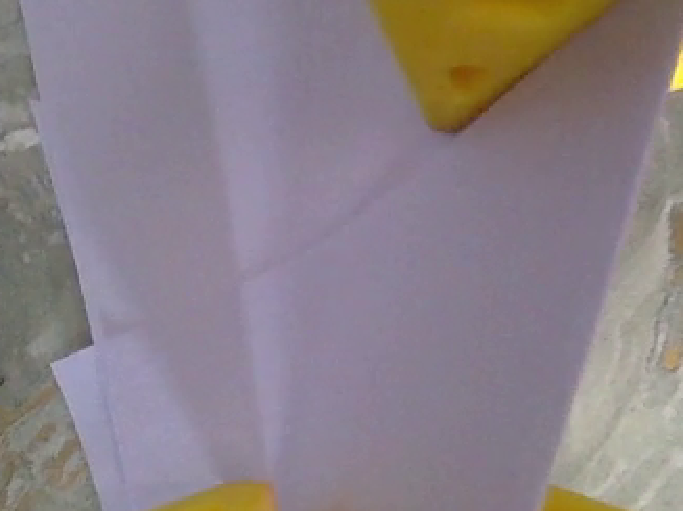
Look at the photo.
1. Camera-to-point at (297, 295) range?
10.9 cm
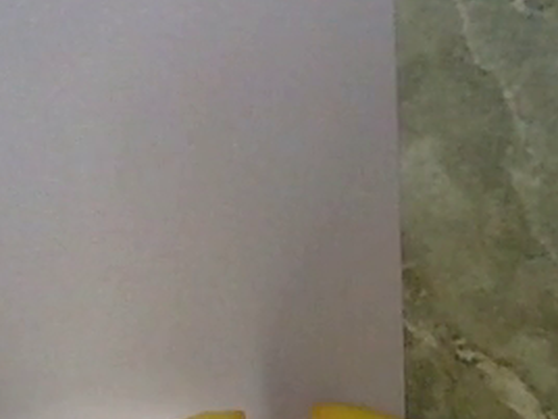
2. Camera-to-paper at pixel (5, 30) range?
8.4 cm
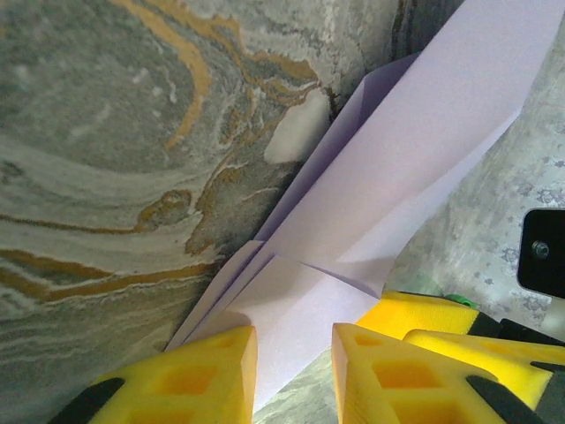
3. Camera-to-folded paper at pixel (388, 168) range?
9.5 cm
